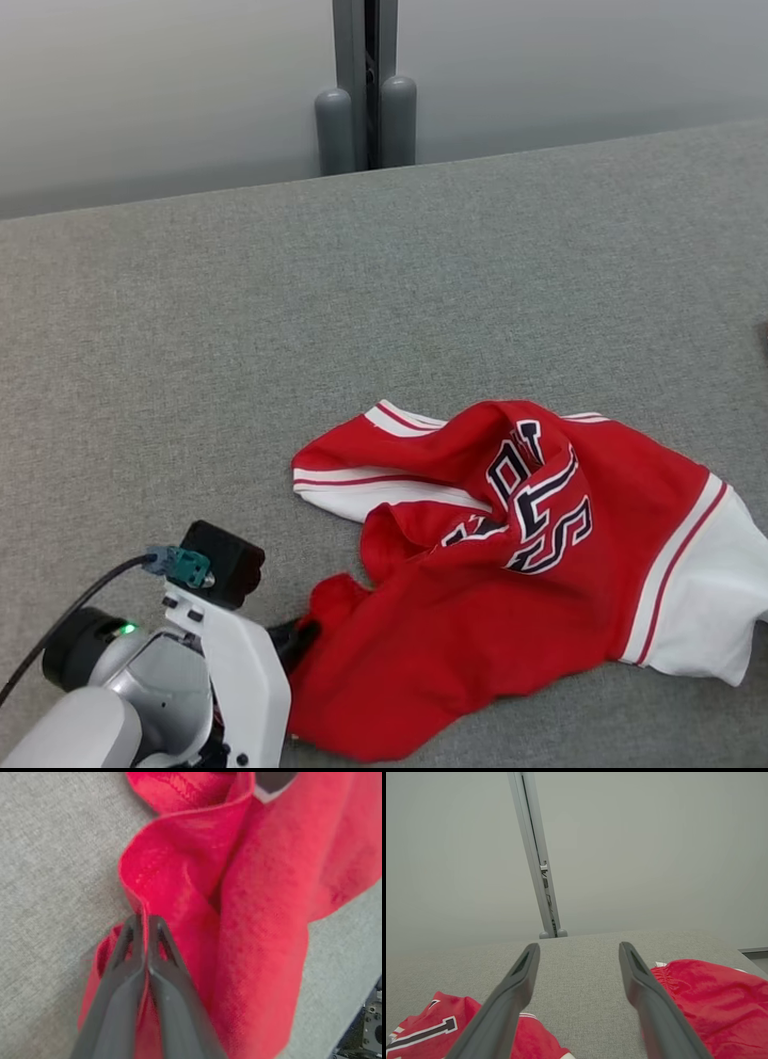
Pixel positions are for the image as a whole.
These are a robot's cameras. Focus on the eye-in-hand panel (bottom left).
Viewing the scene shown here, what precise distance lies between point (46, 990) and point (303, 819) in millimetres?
101

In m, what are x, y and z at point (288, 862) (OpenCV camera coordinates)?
(0.029, -0.016, 0.088)

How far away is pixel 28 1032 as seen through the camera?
0.10 meters

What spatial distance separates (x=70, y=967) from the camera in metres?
0.10

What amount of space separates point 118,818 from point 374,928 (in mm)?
159

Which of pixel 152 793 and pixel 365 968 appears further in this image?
pixel 365 968

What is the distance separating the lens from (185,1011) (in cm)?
6.6

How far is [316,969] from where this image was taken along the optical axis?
15.7 centimetres

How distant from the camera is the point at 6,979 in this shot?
9.5 centimetres

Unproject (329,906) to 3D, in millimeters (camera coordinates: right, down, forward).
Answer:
(65, -4, 144)

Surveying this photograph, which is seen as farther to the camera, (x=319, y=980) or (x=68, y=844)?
(x=319, y=980)

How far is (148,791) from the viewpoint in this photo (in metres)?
0.11

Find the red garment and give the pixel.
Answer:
(262,872)

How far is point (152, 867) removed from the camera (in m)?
0.10

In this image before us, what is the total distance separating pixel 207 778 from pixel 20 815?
3.07 inches

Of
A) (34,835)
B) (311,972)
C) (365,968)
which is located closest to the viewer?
(34,835)

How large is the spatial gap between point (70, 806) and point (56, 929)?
5.1 cm

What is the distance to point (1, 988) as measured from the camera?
0.308 ft
